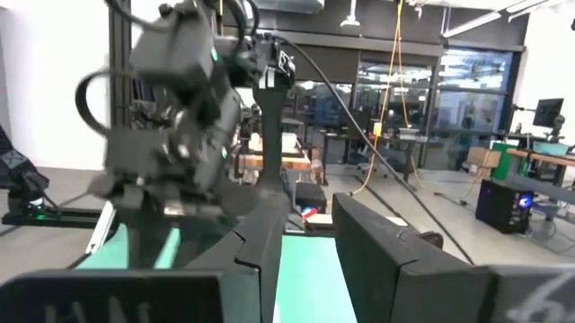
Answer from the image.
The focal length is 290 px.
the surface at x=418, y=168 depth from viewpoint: 518 centimetres
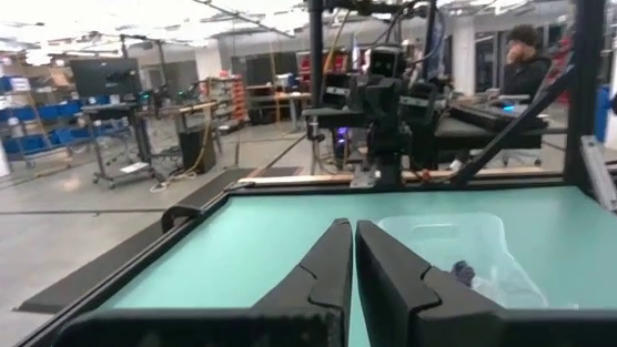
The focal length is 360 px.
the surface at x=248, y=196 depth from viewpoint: 86 centimetres
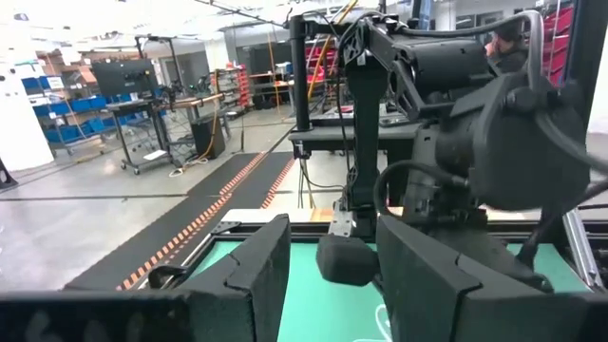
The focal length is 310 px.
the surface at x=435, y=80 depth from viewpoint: 23 centimetres
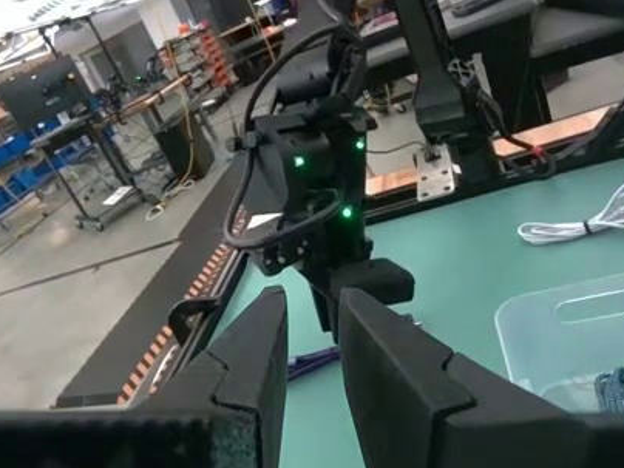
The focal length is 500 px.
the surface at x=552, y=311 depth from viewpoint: 41 centimetres
